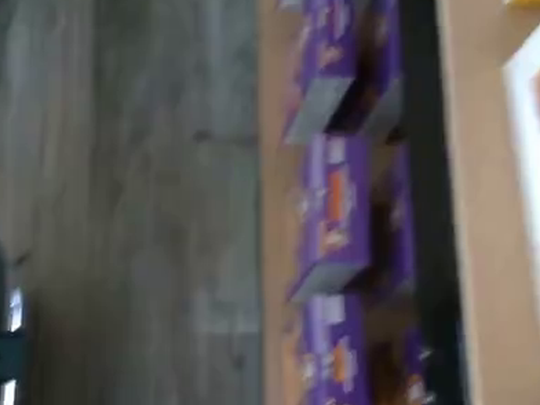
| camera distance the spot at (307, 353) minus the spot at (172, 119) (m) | -0.310 |
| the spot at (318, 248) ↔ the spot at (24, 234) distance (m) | 0.436 |
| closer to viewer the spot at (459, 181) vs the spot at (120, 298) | spot at (459, 181) |
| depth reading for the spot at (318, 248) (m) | 0.826 |
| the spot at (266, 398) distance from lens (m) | 0.976 |
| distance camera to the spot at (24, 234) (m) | 1.062 |
